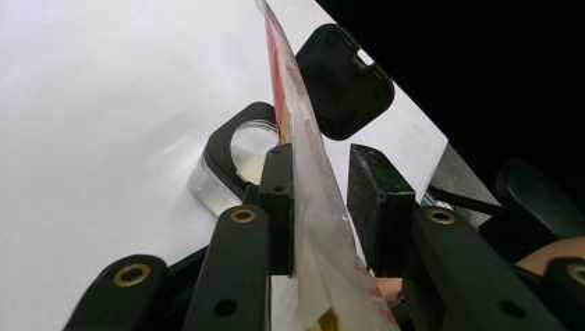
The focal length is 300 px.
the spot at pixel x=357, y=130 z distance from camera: 232 millimetres
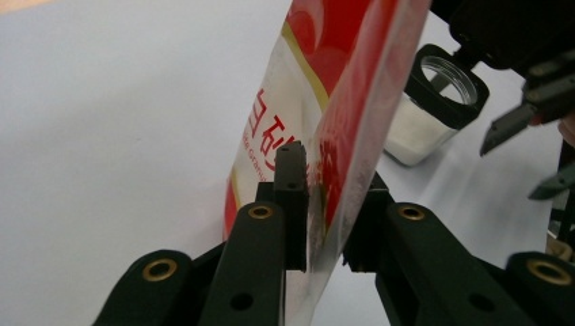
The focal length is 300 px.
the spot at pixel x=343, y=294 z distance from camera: 214 millimetres
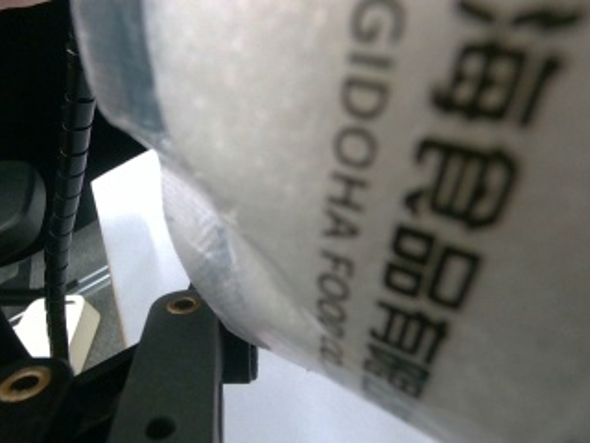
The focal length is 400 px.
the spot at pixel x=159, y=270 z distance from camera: 280 millimetres
